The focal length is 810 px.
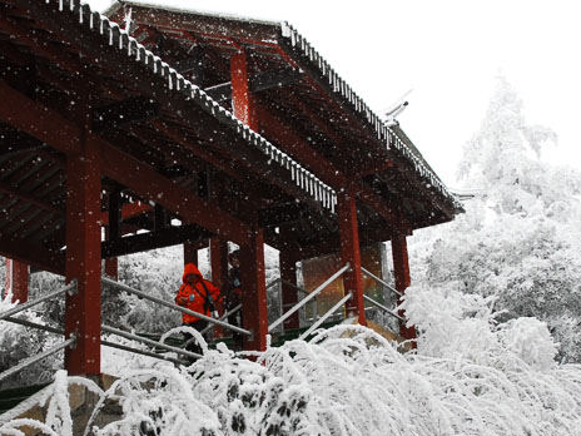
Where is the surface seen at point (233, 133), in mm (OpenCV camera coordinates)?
(-525, -773, 7472)

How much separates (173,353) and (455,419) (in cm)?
299

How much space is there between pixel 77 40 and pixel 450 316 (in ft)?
22.2

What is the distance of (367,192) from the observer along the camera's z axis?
492 inches

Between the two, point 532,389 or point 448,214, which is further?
point 448,214

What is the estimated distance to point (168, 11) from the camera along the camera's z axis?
35.3 ft

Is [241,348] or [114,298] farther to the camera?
[114,298]

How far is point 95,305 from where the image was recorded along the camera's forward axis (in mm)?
6443

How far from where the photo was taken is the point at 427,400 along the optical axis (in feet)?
18.8

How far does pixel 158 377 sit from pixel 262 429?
5.19 feet

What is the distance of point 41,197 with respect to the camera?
9.43 m

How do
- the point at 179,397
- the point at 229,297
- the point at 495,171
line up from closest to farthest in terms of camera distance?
the point at 179,397
the point at 229,297
the point at 495,171

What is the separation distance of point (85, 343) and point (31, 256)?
4417 mm

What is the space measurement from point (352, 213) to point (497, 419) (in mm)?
6085

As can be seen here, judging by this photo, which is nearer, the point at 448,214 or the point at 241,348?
the point at 241,348

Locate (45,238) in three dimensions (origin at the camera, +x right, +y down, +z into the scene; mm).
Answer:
(-3229, 268, 10506)

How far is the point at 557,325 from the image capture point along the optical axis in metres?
13.0

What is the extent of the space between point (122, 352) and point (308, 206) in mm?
3542

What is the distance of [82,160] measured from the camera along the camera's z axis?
6.76m

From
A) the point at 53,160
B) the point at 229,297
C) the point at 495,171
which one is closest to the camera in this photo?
the point at 53,160

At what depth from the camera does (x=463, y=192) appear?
20.8m

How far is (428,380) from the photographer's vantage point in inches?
247

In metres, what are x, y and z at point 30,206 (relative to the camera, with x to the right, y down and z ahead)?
(-3.15, -0.15, 9.67)
